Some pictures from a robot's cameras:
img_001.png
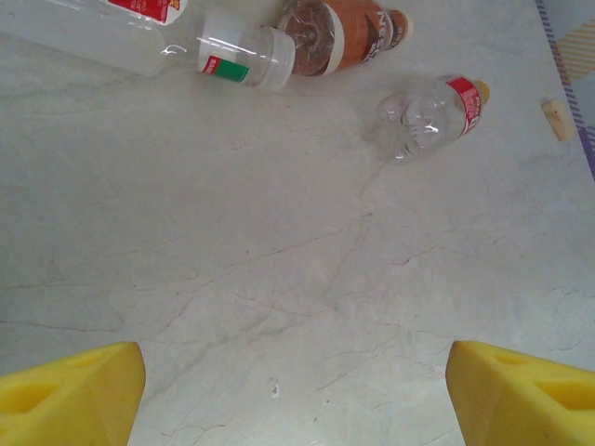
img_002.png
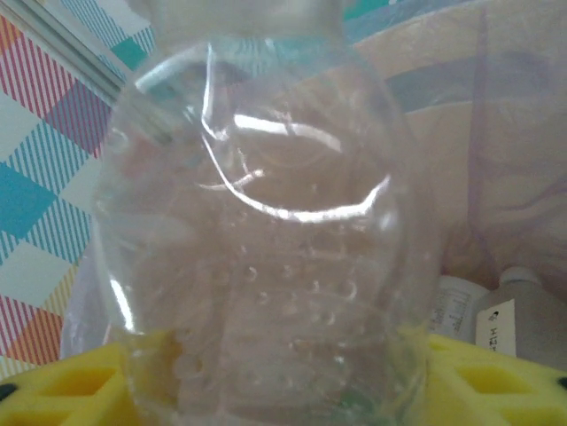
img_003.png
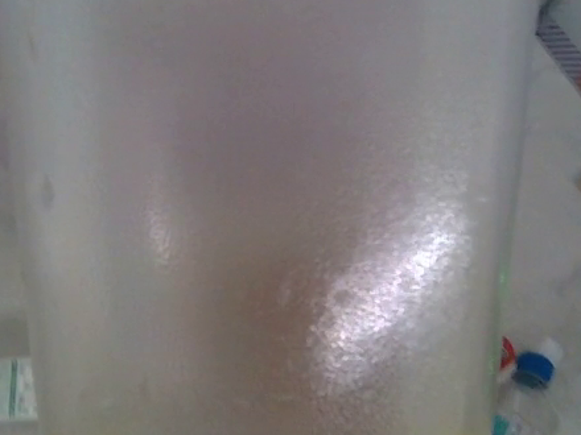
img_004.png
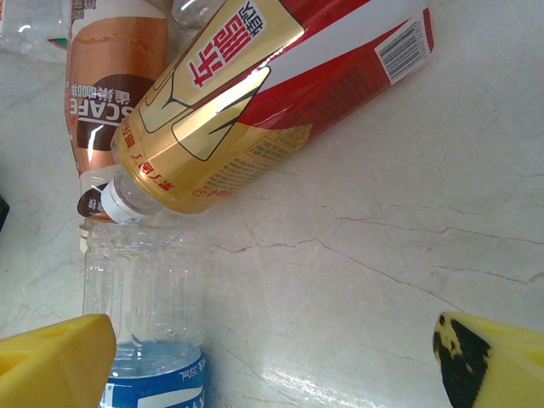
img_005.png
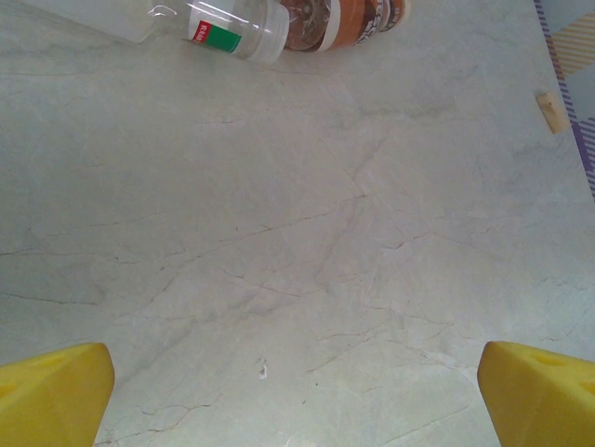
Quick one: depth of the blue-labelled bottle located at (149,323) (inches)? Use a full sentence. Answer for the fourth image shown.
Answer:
The depth of the blue-labelled bottle located at (149,323) is 7 in.
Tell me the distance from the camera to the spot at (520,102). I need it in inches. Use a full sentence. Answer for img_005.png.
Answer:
The camera sees the spot at (520,102) at a depth of 20 in.
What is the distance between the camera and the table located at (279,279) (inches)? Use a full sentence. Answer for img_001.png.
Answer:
The distance between the lens and the table located at (279,279) is 10 in.
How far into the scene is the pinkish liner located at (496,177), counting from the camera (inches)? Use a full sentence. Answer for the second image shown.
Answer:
The estimated depth of the pinkish liner located at (496,177) from the camera is 9 in.
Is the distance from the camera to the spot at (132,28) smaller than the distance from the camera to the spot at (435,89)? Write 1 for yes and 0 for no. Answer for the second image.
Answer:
0
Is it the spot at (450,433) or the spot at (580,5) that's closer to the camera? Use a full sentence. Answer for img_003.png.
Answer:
Looking at the spot at (450,433) and the spot at (580,5), the camera sits closer to the spot at (450,433).
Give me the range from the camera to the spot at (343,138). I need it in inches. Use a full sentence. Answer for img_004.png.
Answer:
The image puts the spot at (343,138) at a depth of 7 in.
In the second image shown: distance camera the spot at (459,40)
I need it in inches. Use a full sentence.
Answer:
The range from the camera to the spot at (459,40) is 6 in.
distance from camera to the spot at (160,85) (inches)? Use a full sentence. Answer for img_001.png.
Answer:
The range from the camera to the spot at (160,85) is 10 in.
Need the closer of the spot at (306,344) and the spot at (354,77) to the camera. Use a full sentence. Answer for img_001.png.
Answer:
Of the spot at (306,344) and the spot at (354,77), the camera is closer to the spot at (306,344).
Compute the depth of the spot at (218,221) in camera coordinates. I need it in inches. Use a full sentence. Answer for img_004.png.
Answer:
Along the camera's viewing axis, the spot at (218,221) is 8 in out.
